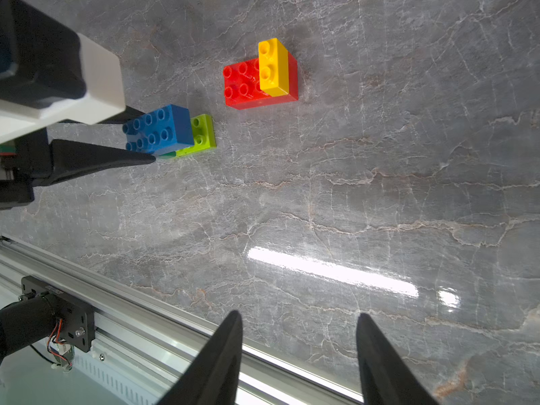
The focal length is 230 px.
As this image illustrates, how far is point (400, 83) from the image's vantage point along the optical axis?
15.7 cm

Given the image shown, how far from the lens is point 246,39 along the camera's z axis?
0.214 meters

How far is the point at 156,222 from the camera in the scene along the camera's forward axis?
0.301 metres

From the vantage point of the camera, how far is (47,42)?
0.114 m

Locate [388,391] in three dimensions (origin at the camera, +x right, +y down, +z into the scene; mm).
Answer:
(33, 49, 61)

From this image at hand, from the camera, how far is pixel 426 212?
0.518ft

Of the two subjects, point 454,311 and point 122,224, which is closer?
point 454,311

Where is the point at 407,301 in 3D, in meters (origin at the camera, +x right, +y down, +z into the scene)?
(0.109, 0.073, 0.170)

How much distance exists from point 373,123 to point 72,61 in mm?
183

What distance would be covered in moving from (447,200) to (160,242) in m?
0.305

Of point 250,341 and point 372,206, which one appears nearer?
point 372,206

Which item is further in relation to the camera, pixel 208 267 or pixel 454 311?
pixel 208 267

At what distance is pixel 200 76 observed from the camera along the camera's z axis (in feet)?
0.799

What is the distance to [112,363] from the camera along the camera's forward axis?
0.375m

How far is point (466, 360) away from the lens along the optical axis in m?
0.155

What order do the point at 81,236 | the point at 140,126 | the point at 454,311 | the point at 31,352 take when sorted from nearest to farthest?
the point at 454,311
the point at 140,126
the point at 81,236
the point at 31,352

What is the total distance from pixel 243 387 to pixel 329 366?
10.7cm

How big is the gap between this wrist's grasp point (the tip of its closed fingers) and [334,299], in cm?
11.8

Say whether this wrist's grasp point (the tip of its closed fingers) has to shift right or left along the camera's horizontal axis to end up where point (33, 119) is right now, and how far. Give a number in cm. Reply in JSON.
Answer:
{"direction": "left", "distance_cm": 13.2}

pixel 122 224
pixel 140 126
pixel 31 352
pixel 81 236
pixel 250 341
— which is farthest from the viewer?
pixel 31 352

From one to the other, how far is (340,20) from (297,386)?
309 mm

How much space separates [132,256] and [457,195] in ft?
1.223

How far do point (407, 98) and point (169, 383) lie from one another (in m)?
0.404

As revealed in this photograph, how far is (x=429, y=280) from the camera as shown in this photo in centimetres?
16.2

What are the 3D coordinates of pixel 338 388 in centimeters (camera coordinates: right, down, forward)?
(6.3, 15.9, 20.7)

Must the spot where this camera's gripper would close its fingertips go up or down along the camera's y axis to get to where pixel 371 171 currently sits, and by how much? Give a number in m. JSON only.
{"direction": "up", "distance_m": 0.072}

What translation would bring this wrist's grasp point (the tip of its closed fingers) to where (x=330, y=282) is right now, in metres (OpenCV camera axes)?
(0.043, 0.018, 0.104)
